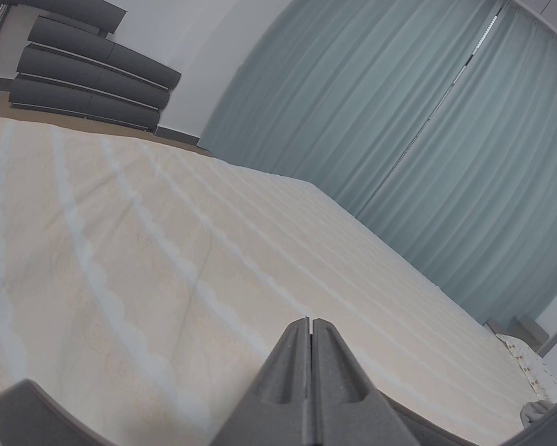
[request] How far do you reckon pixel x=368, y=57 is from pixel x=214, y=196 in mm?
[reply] 1584 millimeters.
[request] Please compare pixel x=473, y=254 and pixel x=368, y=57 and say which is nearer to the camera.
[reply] Pixel x=473, y=254.
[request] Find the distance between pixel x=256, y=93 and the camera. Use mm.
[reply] 1626 millimeters.
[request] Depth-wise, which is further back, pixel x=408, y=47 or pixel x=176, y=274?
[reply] Pixel x=408, y=47.
